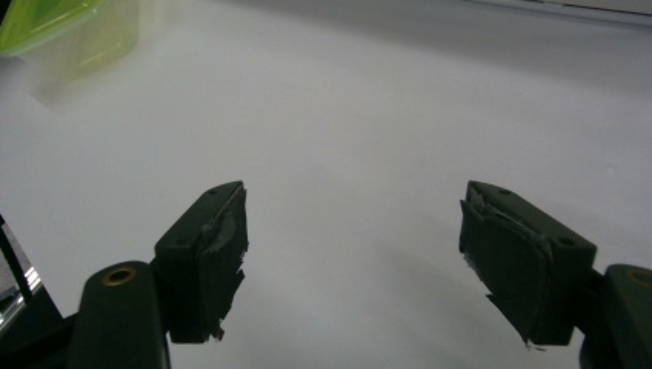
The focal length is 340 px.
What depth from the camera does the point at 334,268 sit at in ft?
0.525

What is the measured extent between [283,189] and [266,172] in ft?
0.056

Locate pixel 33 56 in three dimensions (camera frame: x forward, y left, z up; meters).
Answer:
(0.304, 0.267, 0.117)

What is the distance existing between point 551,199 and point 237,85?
0.672ft

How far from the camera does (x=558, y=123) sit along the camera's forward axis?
16.0cm

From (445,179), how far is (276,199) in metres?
0.090

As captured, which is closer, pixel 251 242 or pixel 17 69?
pixel 251 242

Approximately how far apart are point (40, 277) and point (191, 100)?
15.0 cm

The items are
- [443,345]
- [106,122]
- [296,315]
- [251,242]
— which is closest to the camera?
[443,345]

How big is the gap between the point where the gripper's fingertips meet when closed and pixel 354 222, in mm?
57

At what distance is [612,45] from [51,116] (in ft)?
1.342

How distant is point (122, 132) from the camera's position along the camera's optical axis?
254 mm

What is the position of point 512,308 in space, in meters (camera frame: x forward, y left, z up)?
(0.075, -0.043, -0.028)

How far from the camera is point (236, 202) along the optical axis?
0.092 meters

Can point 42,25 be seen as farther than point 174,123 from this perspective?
Yes

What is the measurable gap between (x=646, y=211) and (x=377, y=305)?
115mm

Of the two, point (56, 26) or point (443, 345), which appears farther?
point (56, 26)

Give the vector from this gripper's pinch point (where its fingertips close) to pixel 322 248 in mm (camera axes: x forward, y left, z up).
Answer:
(54, 10, -25)

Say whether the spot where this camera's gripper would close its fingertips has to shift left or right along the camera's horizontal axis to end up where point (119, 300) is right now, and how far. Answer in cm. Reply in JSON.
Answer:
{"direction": "left", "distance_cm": 4.7}

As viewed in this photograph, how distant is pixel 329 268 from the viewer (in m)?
0.161

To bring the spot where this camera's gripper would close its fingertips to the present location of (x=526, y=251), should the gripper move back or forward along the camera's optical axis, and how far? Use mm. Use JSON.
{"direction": "back", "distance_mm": 43}

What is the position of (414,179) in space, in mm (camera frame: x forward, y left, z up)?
(169, -45, 3)

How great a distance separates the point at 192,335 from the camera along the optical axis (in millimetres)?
72

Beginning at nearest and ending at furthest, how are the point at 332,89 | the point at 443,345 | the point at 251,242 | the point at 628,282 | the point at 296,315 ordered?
the point at 628,282 → the point at 443,345 → the point at 296,315 → the point at 251,242 → the point at 332,89

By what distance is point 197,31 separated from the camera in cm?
29.1

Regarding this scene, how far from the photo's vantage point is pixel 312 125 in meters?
0.205

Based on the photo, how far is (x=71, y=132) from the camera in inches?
10.77
